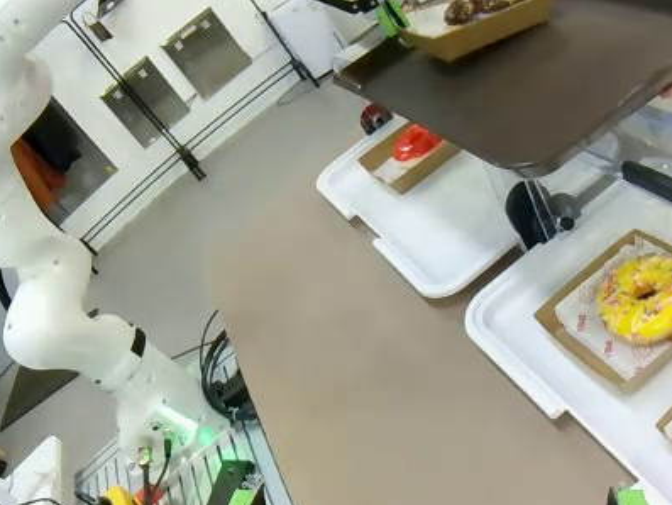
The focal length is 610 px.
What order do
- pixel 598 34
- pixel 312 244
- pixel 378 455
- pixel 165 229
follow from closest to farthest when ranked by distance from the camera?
pixel 598 34, pixel 378 455, pixel 312 244, pixel 165 229

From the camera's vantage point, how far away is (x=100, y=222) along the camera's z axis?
4113 millimetres

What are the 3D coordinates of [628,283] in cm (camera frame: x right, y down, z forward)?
(26.7, 2.4, 51.9)

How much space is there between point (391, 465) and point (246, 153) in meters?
3.304

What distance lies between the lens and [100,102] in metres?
3.804

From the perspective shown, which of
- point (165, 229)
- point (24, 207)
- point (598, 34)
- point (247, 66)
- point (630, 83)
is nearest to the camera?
point (630, 83)

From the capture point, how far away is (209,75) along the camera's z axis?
13.016 feet

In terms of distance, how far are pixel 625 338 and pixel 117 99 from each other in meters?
3.908

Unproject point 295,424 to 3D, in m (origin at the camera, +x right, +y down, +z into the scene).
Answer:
(-0.049, 0.196, 0.690)

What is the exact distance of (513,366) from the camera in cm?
54.0

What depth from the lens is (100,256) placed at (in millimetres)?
4055

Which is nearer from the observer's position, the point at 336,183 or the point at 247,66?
the point at 336,183

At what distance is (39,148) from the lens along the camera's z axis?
3.775 meters

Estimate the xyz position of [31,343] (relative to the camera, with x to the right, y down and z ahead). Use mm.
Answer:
(-453, 121, 830)

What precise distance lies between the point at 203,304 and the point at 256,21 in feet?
6.989

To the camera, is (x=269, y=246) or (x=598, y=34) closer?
(x=598, y=34)

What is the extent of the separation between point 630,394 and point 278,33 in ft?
12.287

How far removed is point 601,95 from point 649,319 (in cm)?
20.0

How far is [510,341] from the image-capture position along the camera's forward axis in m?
0.585

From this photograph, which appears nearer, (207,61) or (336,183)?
(336,183)

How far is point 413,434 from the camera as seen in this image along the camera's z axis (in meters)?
0.586

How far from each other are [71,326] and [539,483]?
2.284 ft

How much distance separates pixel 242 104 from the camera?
13.480ft
